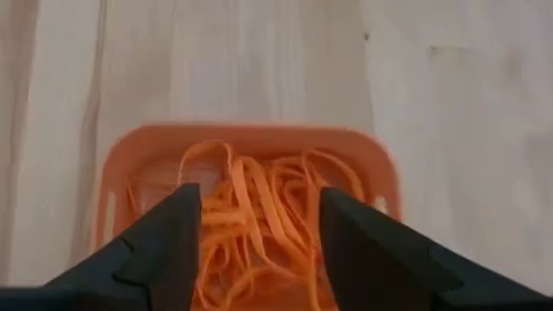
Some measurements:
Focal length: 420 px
Measured from the camera, point (437, 270) is 6.9 cm away.
Looking through the camera, point (454, 16) is about 32.5 cm away.
In this image, the depth of point (538, 238) is roughly 29.9 cm.
Between point (290, 260) and point (512, 150), the more distant from the lens is point (512, 150).
Of the two, point (316, 201) and point (242, 76), the farther is point (242, 76).
Point (512, 150) and point (437, 270) sit about 27.7 cm from each other.
